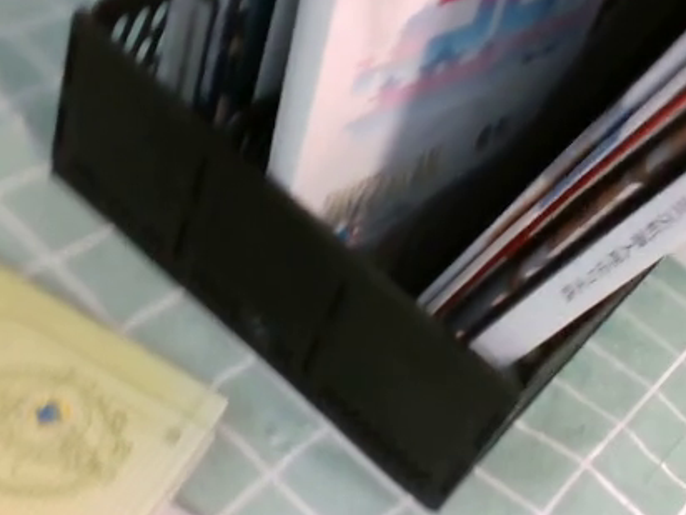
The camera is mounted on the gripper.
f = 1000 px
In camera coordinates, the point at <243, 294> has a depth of forty-two centimetres.
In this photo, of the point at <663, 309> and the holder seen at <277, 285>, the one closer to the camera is the holder seen at <277, 285>.
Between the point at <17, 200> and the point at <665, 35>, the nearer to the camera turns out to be the point at <665, 35>.
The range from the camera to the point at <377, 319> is thirty-eight centimetres.
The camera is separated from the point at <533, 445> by forty-five centimetres.
